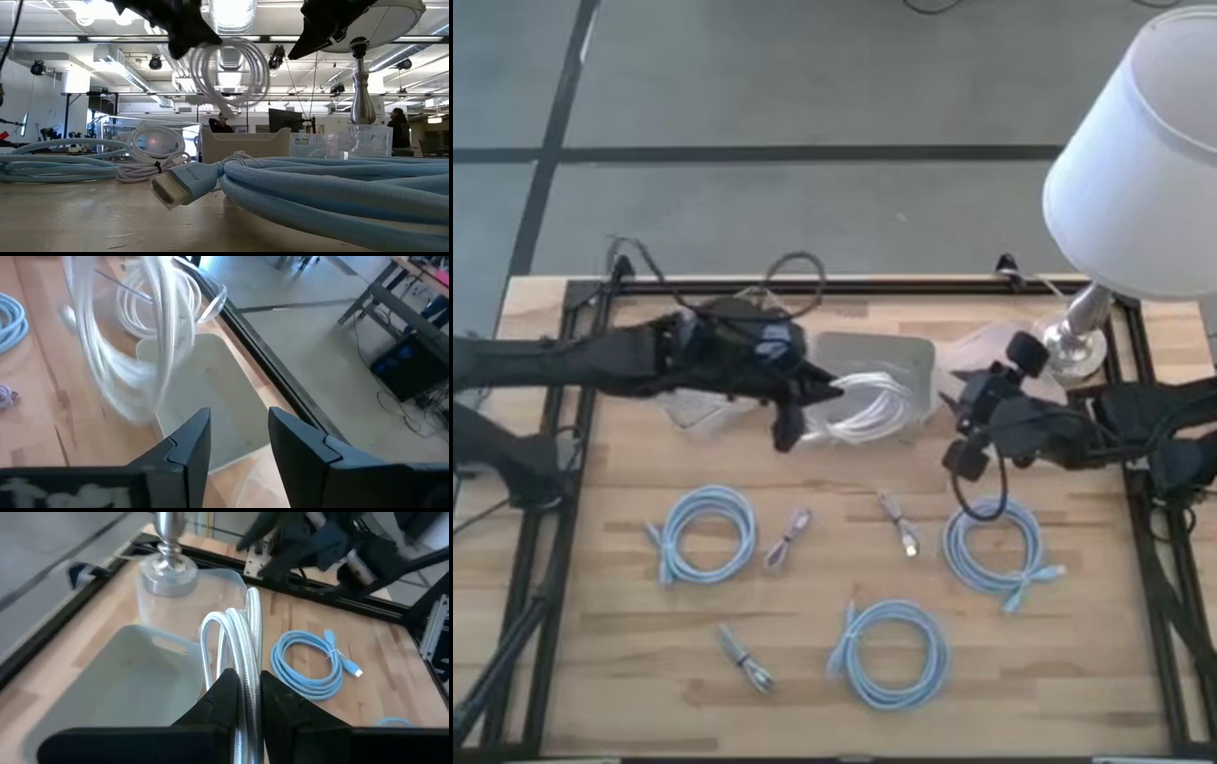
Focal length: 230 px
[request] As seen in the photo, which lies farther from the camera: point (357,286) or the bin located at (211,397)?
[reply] It's point (357,286).
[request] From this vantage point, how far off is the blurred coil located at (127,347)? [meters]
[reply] Its depth is about 0.39 m.
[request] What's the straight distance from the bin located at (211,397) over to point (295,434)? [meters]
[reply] Roughly 0.31 m in a straight line.
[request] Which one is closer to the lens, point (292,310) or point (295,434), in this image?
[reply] Point (295,434).
